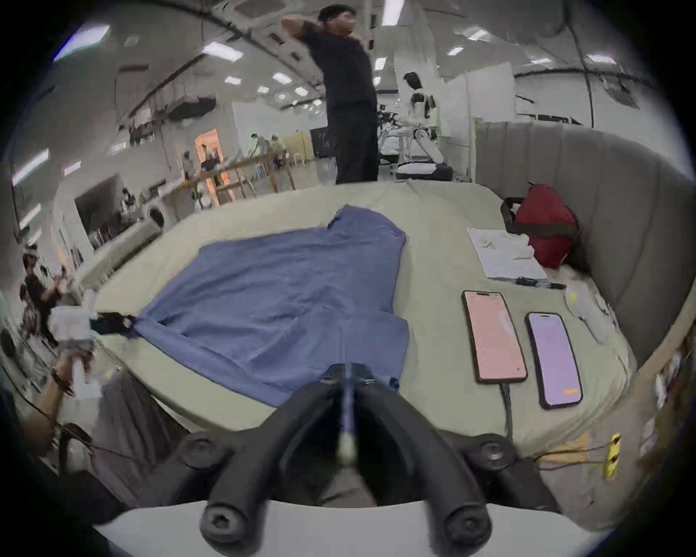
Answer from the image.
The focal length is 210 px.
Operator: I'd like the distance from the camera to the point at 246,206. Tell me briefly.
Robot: Somewhere near 1.033m.
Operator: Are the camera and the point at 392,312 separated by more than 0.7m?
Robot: No.
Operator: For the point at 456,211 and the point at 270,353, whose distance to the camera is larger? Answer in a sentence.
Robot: The farther one is the point at 456,211.
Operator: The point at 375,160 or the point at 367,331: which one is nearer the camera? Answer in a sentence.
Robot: The point at 367,331 is the nearer one.
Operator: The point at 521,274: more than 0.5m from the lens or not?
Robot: No.
